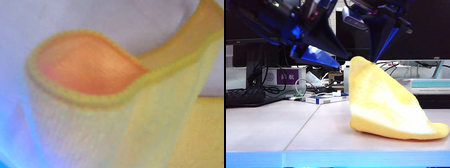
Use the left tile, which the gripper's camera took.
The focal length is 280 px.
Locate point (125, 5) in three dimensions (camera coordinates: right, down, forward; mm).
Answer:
(10, -62, 226)

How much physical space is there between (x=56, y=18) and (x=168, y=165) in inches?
5.87

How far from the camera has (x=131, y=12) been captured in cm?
22.6

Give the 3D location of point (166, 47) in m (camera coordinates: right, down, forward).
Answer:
(0.042, -0.028, 0.225)

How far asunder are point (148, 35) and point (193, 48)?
36 millimetres

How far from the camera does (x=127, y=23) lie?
227 mm

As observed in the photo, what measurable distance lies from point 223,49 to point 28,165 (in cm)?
18.7

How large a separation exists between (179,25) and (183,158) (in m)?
0.105

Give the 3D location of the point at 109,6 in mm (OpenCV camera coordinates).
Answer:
(-3, -61, 226)

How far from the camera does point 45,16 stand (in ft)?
0.752

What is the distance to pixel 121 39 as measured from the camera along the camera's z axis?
0.750ft

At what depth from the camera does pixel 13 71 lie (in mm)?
235

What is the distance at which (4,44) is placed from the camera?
0.765ft

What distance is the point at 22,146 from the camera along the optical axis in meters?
0.242

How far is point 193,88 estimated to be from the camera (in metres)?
0.221

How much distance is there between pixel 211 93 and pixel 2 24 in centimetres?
17.9

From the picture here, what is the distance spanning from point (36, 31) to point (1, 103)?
70 millimetres

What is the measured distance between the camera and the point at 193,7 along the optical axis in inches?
8.81
